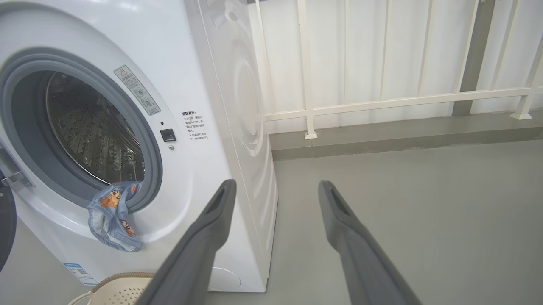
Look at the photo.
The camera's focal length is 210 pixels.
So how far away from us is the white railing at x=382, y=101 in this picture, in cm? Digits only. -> 116.8
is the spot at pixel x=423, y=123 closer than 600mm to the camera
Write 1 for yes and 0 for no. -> 0
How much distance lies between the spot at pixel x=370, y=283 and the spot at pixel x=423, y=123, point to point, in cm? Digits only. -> 149.2
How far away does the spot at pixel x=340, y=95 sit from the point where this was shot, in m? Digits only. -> 1.208
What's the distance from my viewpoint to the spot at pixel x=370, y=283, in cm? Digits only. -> 6.3
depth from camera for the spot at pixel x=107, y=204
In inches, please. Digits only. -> 17.6
